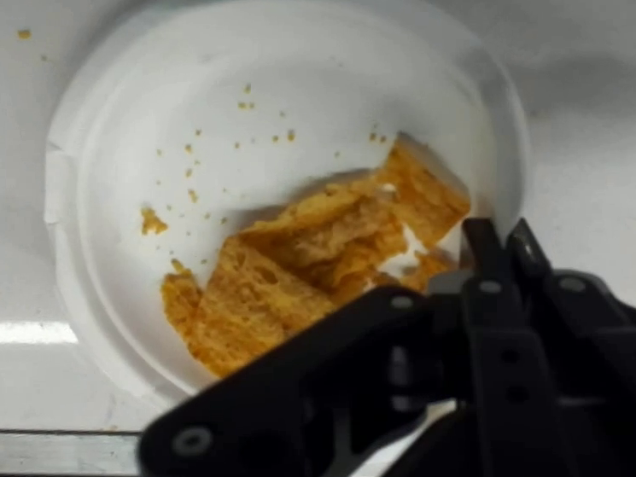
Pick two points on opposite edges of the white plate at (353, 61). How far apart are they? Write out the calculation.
Real size ≈ 14.2 cm
Opposite edges: (55, 260), (475, 39)
Size in pixels = sqrt((475 - 55)^2 + (260 - 39)^2) = 475 px
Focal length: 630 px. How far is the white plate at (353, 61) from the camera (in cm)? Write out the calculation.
Distance from the camera = focal length * real size / size in pixels = 630 * 14.2 / 475 = 18.8 cm
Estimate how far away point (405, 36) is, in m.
0.169
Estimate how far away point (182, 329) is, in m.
0.198
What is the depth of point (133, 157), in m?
0.187
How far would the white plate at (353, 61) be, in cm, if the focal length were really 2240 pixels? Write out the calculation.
Distance from the camera = focal length * real size / size in pixels = 2240 * 14.2 / 475 = 67.0 cm
